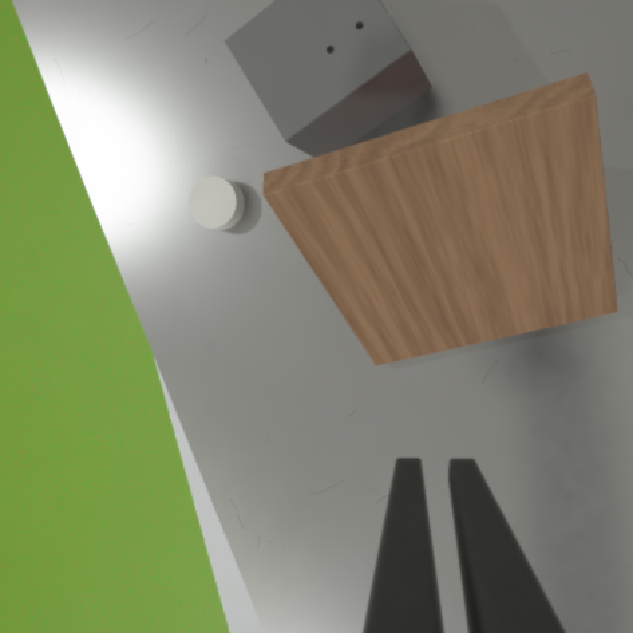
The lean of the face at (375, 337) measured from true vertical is 36 degrees.
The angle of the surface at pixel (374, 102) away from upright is 0 degrees.
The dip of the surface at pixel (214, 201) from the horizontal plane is 0 degrees.
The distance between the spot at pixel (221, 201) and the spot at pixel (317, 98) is 11.0 cm.
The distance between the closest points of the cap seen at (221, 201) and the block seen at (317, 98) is 5.6 cm.
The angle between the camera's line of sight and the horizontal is 72 degrees.
